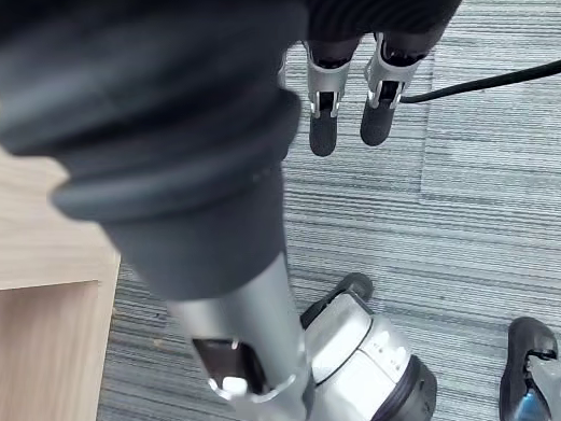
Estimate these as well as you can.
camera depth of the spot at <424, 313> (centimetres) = 55.2
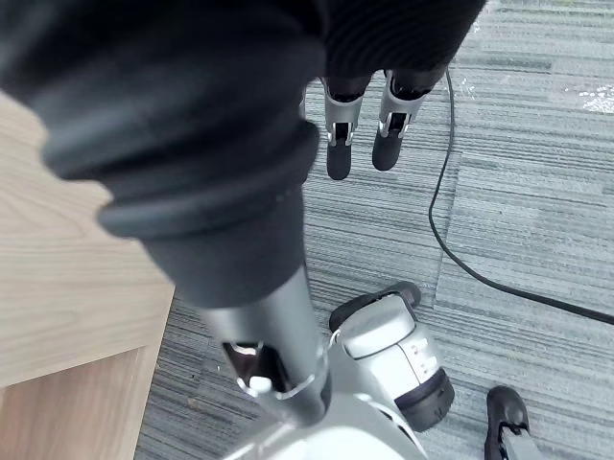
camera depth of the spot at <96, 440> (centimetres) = 63.2
